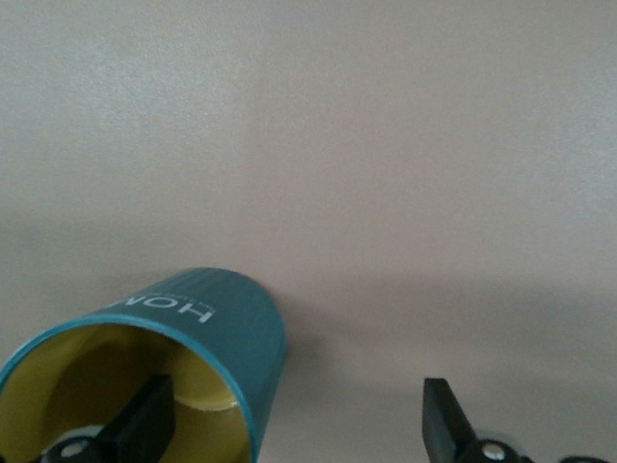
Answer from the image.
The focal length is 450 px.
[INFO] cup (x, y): (x=208, y=319)
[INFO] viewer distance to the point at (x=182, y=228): 22.3 centimeters
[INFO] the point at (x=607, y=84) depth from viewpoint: 19.9 centimeters
